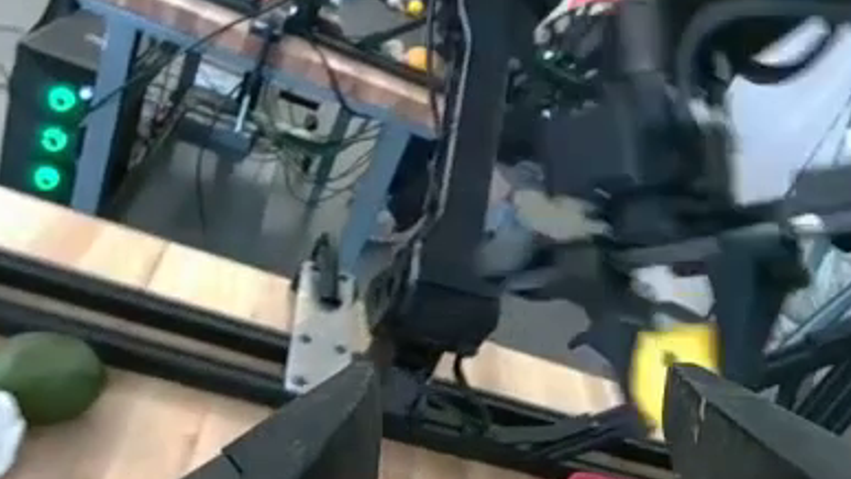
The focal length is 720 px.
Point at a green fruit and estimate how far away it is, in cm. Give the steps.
Location: (45, 368)
Edge pixels: (3, 342), (89, 407)
Size in the image = √((89 - 3)² + (407 - 342)²) = 108 px
Physical size ≈ 6.3 cm
Depth = focal length × physical size / size in the image = 720 × 6.3 / 108 = 42.0 cm
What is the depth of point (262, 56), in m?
1.438
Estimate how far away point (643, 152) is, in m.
0.290
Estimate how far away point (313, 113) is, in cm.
274.6
